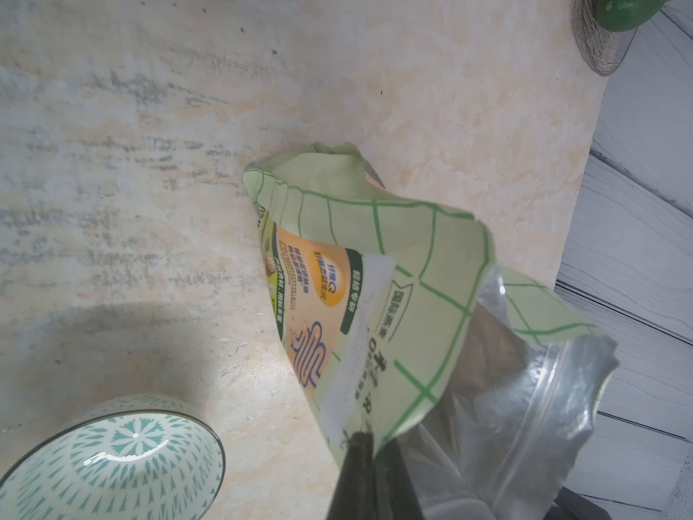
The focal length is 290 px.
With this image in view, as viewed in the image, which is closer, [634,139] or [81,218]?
[81,218]

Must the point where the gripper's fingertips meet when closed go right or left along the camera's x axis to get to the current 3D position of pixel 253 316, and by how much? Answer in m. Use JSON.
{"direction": "left", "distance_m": 0.088}

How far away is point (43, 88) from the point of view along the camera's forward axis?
180mm

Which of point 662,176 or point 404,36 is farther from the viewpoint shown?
point 662,176

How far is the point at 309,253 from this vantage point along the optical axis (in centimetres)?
14.3

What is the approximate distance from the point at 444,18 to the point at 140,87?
262mm

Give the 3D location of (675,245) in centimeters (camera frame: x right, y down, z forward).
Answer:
(48.3, -2.0, 39.9)

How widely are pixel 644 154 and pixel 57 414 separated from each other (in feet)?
2.37

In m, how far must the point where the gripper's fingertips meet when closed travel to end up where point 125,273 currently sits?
0.21

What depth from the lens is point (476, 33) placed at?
30.0 cm

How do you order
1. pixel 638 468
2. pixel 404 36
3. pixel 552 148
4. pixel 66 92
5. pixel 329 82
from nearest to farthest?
pixel 66 92, pixel 329 82, pixel 404 36, pixel 552 148, pixel 638 468

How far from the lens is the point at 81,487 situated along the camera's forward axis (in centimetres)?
21.0

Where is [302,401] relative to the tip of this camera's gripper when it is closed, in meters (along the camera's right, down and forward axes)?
(-0.052, 0.086, 0.212)

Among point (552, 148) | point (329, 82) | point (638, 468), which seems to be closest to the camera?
point (329, 82)

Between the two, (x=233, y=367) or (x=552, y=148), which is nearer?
(x=233, y=367)

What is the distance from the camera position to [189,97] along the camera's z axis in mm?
210

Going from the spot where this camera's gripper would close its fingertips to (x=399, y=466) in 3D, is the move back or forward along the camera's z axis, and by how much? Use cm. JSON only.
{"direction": "back", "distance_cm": 2.0}

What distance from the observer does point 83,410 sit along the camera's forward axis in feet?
0.72

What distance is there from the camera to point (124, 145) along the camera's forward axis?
200 millimetres

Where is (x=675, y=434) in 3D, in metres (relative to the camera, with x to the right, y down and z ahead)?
(0.527, 0.260, 0.418)

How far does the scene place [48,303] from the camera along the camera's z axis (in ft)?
0.66

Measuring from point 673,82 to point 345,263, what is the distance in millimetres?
569

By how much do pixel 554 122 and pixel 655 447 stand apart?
1.723 ft

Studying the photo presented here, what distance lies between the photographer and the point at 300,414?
307 millimetres

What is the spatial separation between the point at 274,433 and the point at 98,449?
0.460 feet

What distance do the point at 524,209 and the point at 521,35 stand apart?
0.19 metres

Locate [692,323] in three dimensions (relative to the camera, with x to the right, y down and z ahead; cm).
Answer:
(51.2, 8.7, 39.4)
